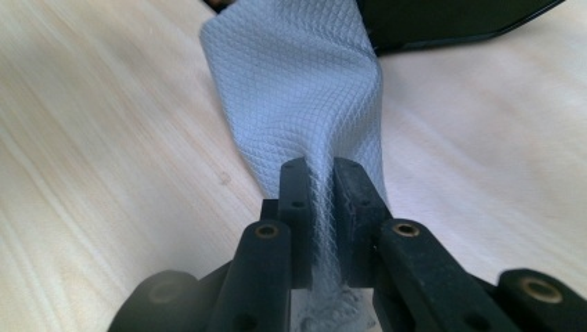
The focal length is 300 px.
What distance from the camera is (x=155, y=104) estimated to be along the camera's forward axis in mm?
155

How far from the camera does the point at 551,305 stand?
0.051 m

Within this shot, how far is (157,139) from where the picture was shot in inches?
5.86

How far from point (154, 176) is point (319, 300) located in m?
0.099

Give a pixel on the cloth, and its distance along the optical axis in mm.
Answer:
[298, 89], 114 mm

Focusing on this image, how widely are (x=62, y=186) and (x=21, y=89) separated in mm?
69

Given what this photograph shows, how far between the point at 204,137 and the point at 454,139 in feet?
0.378

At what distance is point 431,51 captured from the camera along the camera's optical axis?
0.478ft

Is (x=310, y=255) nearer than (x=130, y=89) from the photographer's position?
Yes

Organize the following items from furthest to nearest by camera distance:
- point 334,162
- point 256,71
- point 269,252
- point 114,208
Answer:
point 114,208 > point 256,71 > point 334,162 > point 269,252

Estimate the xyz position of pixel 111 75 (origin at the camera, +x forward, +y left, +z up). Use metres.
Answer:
(0.164, 0.099, 0.049)

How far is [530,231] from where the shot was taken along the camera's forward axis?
117 mm

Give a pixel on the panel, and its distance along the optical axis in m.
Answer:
(450, 17), 0.143 m

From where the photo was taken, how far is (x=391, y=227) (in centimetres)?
6.9

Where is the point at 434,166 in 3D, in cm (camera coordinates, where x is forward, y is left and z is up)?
(12.9, -6.1, 0.0)

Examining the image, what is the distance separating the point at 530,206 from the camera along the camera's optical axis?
12.0cm

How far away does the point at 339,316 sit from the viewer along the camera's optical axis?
3.42 inches

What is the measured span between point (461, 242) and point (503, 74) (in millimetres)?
81

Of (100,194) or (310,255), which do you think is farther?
(100,194)
